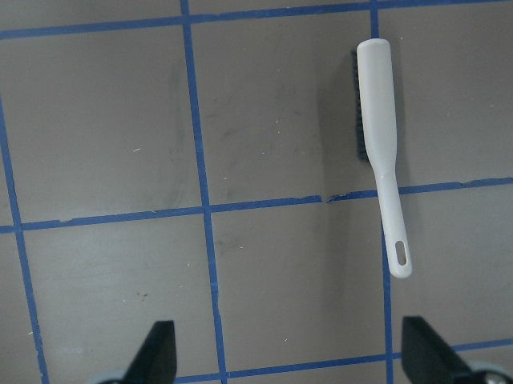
how far from the brush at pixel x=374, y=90 are the gripper tips right now
No need to be exact.
Around 0.34 metres, I'd say.

